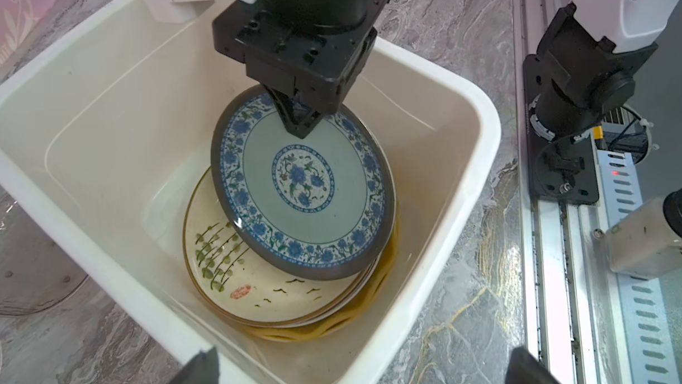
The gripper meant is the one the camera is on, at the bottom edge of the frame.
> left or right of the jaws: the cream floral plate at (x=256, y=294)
left
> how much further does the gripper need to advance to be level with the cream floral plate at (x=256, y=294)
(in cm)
17 centimeters
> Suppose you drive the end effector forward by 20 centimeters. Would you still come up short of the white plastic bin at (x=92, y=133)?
yep
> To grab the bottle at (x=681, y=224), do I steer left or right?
right
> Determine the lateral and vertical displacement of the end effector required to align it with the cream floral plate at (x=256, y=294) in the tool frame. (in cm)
left 9 centimeters and down 16 centimeters
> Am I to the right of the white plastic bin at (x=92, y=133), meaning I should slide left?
yep
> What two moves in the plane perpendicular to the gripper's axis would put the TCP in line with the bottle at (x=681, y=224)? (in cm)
right 25 centimeters and down 9 centimeters
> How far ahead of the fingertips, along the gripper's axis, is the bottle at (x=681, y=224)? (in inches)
7 inches
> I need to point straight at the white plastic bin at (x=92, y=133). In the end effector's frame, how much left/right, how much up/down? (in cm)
left 24 centimeters and down 5 centimeters
